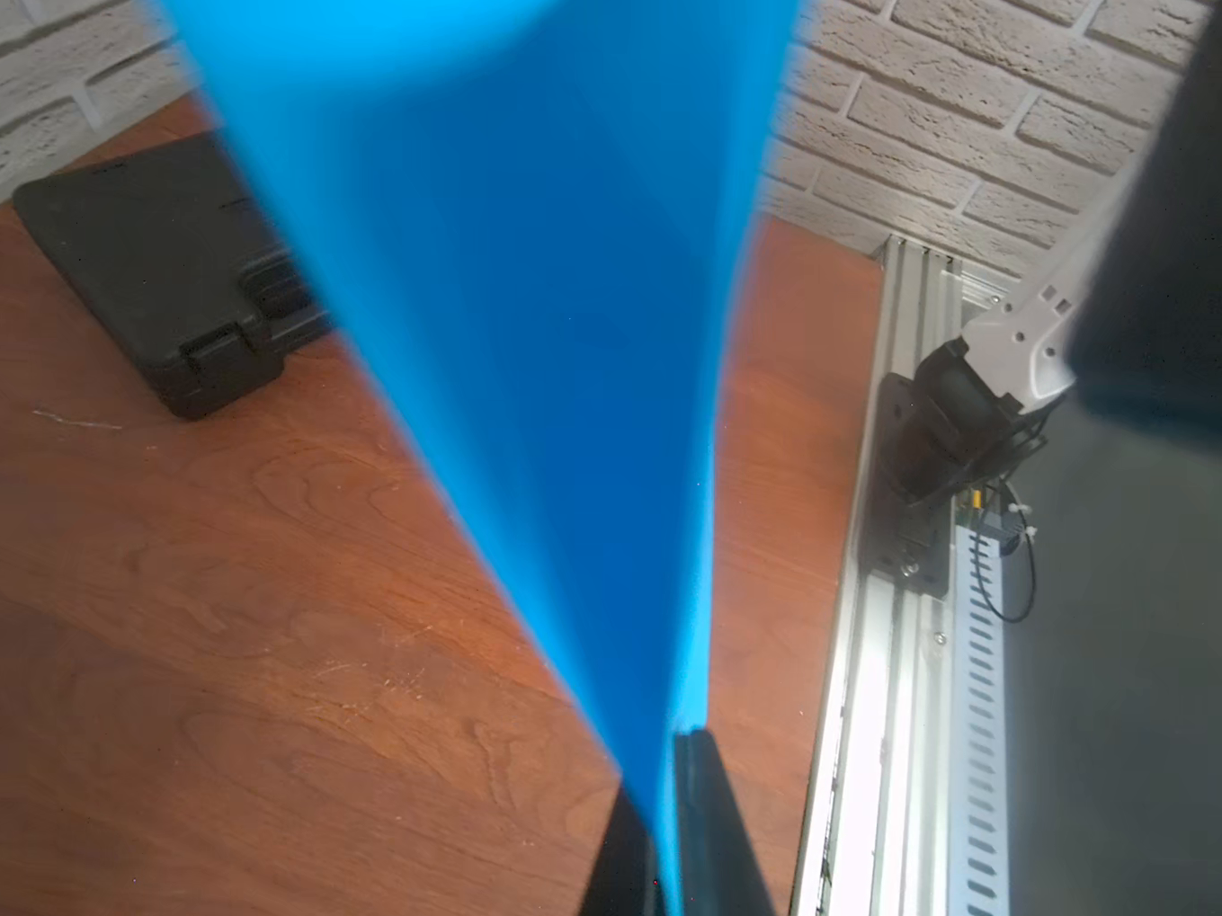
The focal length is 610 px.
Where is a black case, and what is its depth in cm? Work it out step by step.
Location: (152, 262)
Endpoints: (109, 160), (249, 393)
Size in pixels = √((249 − 109)² + (393 − 160)²) = 272 px
True size ≈ 19.4 cm
Distance = focal length × true size ÷ size in pixels = 610 × 19.4 ÷ 272 = 43.5 cm
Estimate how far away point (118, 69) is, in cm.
52.7
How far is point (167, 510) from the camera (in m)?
0.374
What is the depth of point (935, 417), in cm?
46.0
